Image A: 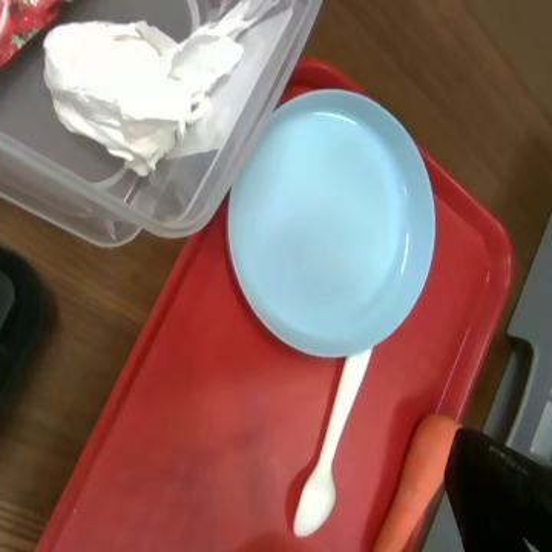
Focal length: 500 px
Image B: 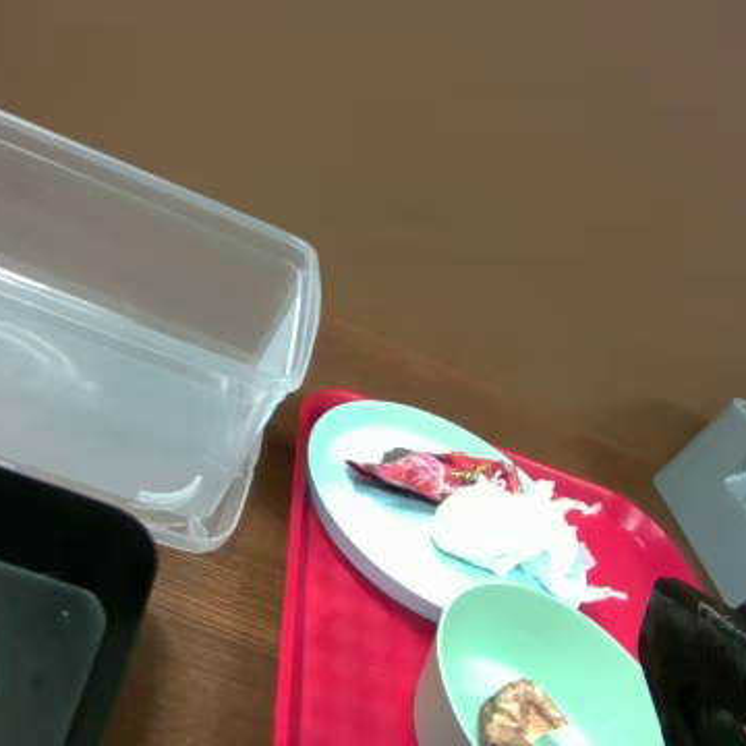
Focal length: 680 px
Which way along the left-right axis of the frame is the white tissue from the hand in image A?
left
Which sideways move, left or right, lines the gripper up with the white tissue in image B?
right
